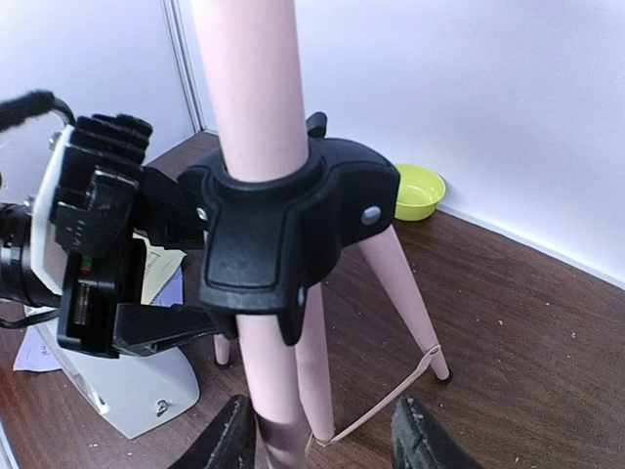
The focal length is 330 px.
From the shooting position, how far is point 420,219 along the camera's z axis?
0.49 m

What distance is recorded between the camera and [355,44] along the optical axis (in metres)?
0.47

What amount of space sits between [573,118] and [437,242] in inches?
10.75

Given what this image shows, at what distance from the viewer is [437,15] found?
0.37 m

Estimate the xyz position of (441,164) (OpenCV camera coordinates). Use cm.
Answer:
(20.3, -11.1, 50.8)

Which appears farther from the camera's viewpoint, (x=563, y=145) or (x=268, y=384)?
(x=563, y=145)

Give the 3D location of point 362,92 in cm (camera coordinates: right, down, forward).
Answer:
(7.6, -23.5, 51.9)

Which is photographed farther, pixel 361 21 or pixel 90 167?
pixel 361 21

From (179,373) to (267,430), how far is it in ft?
0.86

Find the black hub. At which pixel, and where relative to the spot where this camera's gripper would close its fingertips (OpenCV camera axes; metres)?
(283, 226), offset (-0.009, -0.056, -0.021)

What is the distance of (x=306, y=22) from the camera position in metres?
0.50

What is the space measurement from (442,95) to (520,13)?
0.571 feet

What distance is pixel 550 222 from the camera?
436 mm

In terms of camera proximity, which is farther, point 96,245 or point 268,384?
point 96,245

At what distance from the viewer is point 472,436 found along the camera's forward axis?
0.884ft

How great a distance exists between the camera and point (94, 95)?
0.58 meters

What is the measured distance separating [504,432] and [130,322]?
1.162 feet

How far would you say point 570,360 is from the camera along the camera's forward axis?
0.31 m
